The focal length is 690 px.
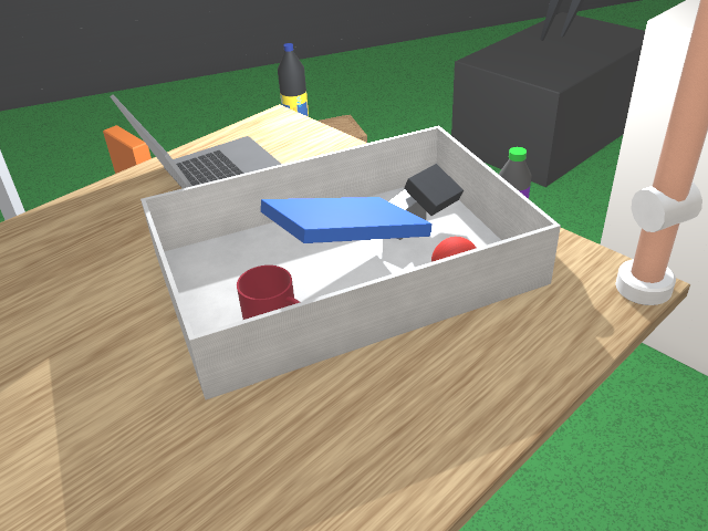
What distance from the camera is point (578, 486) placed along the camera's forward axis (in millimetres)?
1819

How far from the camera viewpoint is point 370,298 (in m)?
1.022

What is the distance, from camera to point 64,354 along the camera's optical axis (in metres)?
1.092

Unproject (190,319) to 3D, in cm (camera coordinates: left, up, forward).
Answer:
(27.0, -8.9, 114.1)

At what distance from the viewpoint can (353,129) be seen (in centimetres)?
239.4

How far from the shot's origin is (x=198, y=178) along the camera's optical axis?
1.488m

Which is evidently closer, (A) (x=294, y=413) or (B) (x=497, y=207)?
(A) (x=294, y=413)

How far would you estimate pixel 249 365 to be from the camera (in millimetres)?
1000

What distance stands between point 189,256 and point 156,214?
3.85 inches

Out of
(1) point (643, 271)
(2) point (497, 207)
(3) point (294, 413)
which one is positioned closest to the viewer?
(3) point (294, 413)

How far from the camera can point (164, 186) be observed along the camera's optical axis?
149.3 cm

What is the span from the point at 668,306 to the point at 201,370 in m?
0.743

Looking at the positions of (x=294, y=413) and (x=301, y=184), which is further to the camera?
(x=301, y=184)

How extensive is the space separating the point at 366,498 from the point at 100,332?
539 millimetres

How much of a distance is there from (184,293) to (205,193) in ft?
0.638

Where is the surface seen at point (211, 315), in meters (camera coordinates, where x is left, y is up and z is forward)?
(0.236, -0.083, 1.145)

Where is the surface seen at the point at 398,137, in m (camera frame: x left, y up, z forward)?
(-0.088, 0.253, 1.365)

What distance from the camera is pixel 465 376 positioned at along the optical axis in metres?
1.017

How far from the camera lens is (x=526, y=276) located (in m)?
1.137

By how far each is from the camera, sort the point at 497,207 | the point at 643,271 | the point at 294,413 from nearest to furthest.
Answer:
the point at 294,413
the point at 643,271
the point at 497,207

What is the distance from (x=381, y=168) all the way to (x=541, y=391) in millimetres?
589

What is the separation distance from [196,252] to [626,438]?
4.386ft

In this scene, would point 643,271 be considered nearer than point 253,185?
Yes
